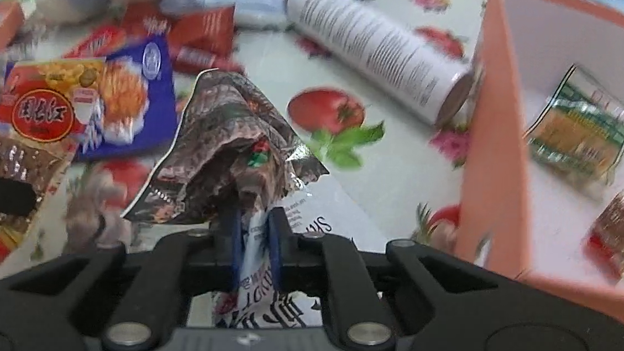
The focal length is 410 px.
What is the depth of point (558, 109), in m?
0.309
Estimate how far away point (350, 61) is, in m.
0.375
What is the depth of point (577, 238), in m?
0.229
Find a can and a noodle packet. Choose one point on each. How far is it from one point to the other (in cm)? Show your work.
Can: at (426, 80), depth ≈ 30.8 cm
Noodle packet: at (582, 131), depth ≈ 28.0 cm
Gap in the image plane ≈ 16.3 cm
Depth gap = 30.8 - 28.0 = 2.8 cm
Total distance = sqrt(gap in the image plane^2 + depth gap^2) = sqrt(16.3^2 + 2.8^2) = 16.5 cm
